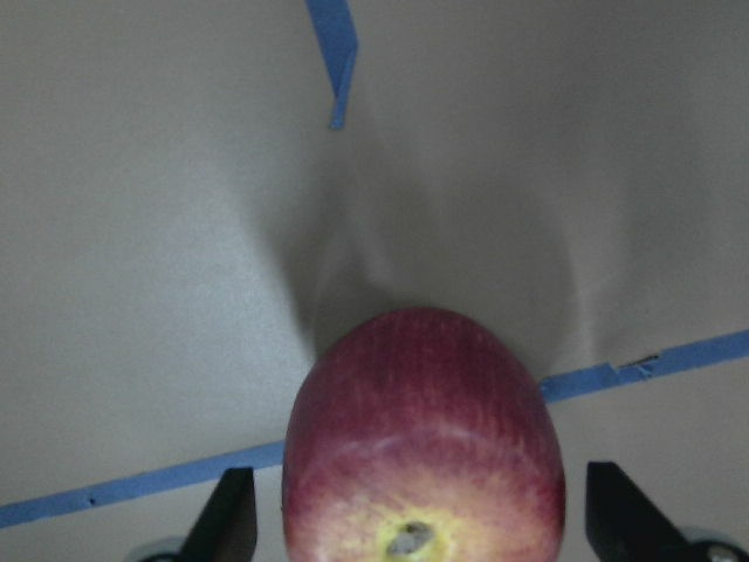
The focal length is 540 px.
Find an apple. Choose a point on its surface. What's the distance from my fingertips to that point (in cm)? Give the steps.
Where the fingertips would meet: at (416, 477), depth ≈ 16.0 cm
Apple: at (423, 457), depth ≈ 12.2 cm
Forward = object depth - fingertip depth = 12.2 - 16.0 = -3.8 cm
Right of the fingertips ≈ -0.1 cm
Down from the fingertips ≈ -1.8 cm
Total distance = sqrt(forward^2 + right^2 + down^2) = sqrt((-3.8)^2 + (-0.1)^2 + (-1.8)^2) = 4.2 cm
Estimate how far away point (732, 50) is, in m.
0.138
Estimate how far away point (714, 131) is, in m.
0.146
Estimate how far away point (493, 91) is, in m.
0.143
